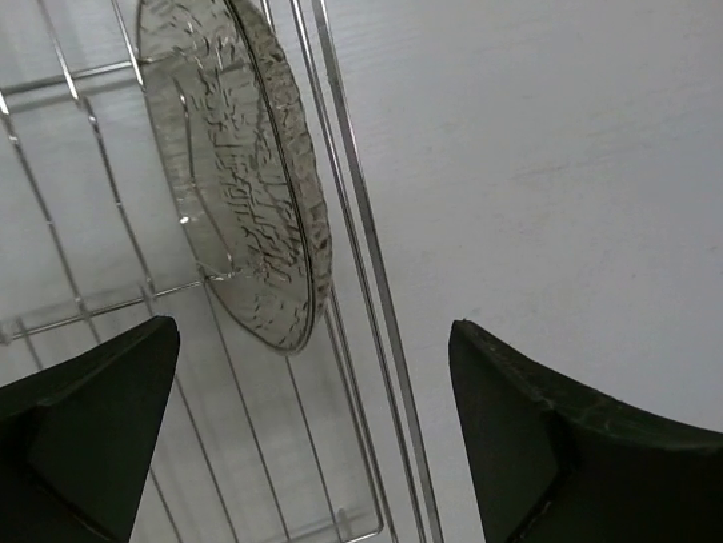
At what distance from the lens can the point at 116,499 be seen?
107mm

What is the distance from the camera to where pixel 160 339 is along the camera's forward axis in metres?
0.134

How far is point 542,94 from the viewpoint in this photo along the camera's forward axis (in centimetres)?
31.8

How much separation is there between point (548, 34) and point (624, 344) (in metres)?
0.219

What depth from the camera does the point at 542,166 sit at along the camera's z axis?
330 mm

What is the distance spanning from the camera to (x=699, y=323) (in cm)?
39.7

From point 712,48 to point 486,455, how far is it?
350 mm

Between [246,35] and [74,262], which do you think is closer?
[246,35]

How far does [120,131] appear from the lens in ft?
0.846

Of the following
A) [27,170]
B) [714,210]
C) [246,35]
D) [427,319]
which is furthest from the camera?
[714,210]

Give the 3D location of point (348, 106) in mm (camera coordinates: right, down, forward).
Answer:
(-7, -91, 288)

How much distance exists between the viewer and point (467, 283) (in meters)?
0.336

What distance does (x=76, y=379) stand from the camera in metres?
0.094

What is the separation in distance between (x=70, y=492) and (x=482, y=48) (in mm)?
295

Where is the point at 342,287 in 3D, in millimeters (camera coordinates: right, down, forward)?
(-12, 10, 313)

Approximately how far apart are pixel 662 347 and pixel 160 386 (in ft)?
1.233

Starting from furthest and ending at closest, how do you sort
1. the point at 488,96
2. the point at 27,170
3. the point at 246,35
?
the point at 488,96 > the point at 27,170 > the point at 246,35

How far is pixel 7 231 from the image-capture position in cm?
25.4

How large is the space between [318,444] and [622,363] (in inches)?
8.90

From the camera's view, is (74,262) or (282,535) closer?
(74,262)

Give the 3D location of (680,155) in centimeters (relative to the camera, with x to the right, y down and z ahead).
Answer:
(21.0, -7.6, 35.6)

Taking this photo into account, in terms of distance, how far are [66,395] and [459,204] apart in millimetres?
266

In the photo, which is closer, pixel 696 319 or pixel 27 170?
pixel 27 170
